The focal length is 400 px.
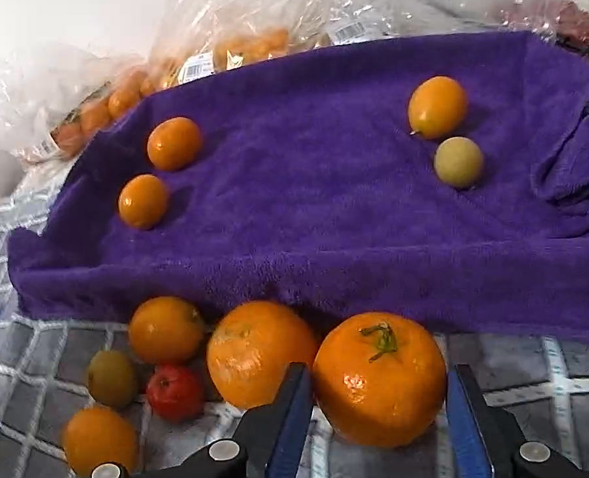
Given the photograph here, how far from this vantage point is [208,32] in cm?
36.7

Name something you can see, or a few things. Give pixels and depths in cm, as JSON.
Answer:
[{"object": "yellow fruit", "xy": [437, 105], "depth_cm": 20.4}]

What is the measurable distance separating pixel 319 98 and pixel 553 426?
10.23 inches

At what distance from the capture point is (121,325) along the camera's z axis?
205 mm

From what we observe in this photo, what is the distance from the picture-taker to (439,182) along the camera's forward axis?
0.190m

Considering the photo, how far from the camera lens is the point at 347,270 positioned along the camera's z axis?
0.449 ft

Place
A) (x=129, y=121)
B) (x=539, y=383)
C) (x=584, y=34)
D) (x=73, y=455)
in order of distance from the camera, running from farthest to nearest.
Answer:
(x=129, y=121) > (x=584, y=34) > (x=73, y=455) > (x=539, y=383)

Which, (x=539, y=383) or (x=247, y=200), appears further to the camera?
(x=247, y=200)

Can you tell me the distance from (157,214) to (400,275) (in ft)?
0.542

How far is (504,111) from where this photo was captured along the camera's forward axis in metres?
0.216

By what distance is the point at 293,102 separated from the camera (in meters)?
0.297

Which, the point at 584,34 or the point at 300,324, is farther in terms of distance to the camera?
the point at 584,34

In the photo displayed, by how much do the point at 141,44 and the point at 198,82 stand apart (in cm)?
22.8

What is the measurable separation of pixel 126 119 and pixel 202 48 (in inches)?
4.49

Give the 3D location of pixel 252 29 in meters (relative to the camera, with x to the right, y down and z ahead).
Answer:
(-0.049, -0.203, 0.359)

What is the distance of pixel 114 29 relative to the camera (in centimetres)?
45.5

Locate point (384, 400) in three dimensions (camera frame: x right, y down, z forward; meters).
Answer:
(0.024, 0.045, 0.105)

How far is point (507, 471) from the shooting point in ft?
0.197
